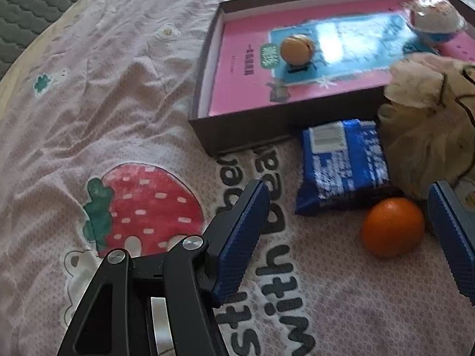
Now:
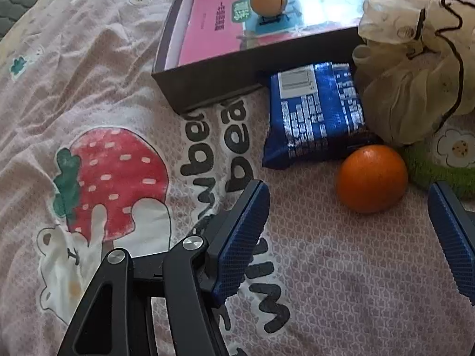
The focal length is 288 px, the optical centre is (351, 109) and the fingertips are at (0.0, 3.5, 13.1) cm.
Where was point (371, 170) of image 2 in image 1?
[392, 218]
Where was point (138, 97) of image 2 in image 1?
[171, 136]
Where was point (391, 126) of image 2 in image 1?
[412, 181]
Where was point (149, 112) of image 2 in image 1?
[183, 153]
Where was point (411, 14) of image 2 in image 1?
[434, 81]
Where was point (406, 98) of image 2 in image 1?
[427, 157]
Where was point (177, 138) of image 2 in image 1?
[211, 182]
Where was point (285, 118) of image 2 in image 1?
[317, 171]
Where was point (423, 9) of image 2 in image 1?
[444, 75]
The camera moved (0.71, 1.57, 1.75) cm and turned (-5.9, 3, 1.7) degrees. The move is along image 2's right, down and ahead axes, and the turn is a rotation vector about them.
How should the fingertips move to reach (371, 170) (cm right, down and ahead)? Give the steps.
Match in image 1: (392, 218)
Lens distortion: too large to triangulate
Depth: about 13.9 cm
Right of the camera = (x - centre x) * depth / focal length = (371 - 351) * 13.9 / 288 = 1.0 cm
Down from the camera = (y - centre y) * depth / focal length = (170 - 109) * 13.9 / 288 = 2.9 cm
Offset = (right, down, depth) - fingertips = (1.0, 2.9, 13.9) - (0.0, 3.5, 13.1) = (1.0, -0.6, 0.8) cm
Would closing now pinch that exact spot? maybe
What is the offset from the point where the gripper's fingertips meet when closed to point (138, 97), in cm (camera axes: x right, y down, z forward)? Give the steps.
Match in image 1: (171, 136)
Lens distortion: too large to triangulate
Depth: about 18.0 cm
Right of the camera: about -16.6 cm
Down from the camera: about -1.0 cm
Offset = (right, down, depth) - fingertips = (-16.6, -1.0, 18.0) - (0.0, 3.5, 13.1) = (-16.6, -4.5, 4.9) cm
Would closing now pinch that exact spot? no
